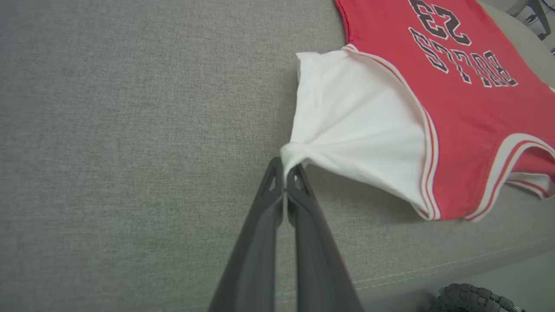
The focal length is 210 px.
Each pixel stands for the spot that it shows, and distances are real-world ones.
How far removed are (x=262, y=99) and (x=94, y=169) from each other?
0.387ft

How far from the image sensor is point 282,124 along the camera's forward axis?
0.16 m

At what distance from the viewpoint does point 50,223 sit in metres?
0.11

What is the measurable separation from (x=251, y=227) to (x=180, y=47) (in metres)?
0.15

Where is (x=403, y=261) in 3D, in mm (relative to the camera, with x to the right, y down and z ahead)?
(100, 89, 163)

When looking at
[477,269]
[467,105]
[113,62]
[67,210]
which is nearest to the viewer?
[67,210]

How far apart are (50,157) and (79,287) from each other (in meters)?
0.08

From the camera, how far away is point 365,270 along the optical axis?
0.15 metres

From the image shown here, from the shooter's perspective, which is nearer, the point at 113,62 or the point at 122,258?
the point at 122,258

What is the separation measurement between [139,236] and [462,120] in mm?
291

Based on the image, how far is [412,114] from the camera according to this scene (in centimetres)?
15.5

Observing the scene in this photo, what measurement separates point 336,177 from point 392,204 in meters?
0.05

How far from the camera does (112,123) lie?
0.437 ft

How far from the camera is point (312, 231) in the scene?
6.6cm

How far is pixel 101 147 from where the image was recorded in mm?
128

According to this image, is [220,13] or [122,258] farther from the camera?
[220,13]

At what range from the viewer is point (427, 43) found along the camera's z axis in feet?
0.81

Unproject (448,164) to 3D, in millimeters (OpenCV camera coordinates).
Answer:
(147, 14, 177)

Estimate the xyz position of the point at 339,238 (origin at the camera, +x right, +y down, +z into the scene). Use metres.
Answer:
(0.046, 0.066, 0.153)

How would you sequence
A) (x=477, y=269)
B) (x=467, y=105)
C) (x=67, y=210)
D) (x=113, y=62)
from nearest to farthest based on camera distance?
(x=67, y=210)
(x=113, y=62)
(x=477, y=269)
(x=467, y=105)

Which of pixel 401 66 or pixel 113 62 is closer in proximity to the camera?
pixel 113 62

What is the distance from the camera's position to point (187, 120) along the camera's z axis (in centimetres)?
14.5

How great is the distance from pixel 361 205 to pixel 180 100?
0.15 metres
